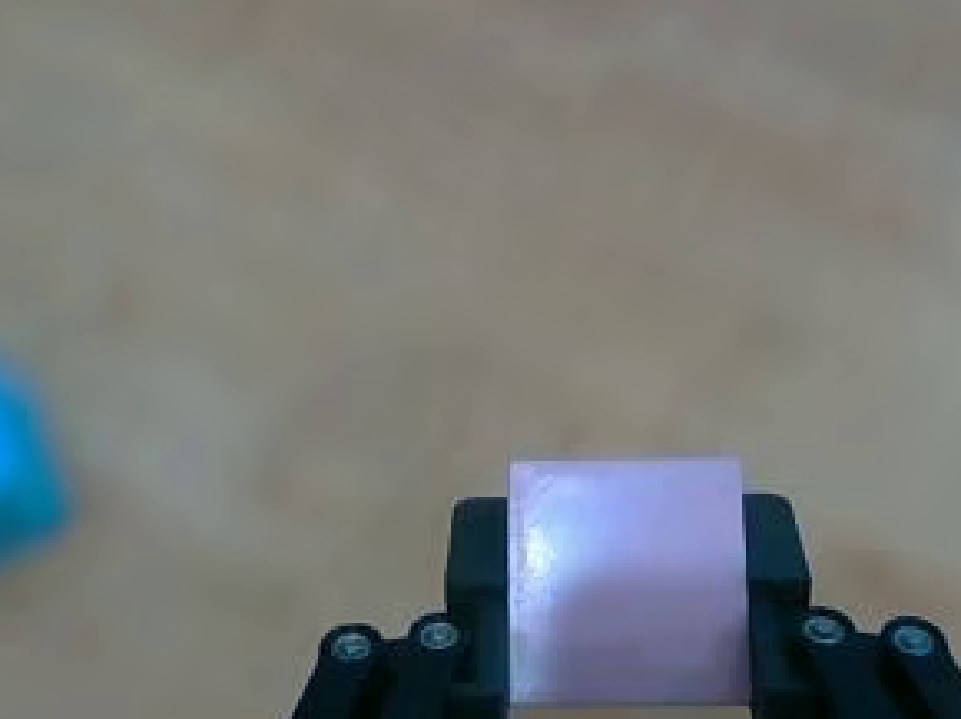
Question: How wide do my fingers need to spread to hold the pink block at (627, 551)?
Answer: Around 2.9 cm

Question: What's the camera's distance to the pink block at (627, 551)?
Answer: Around 16.3 cm

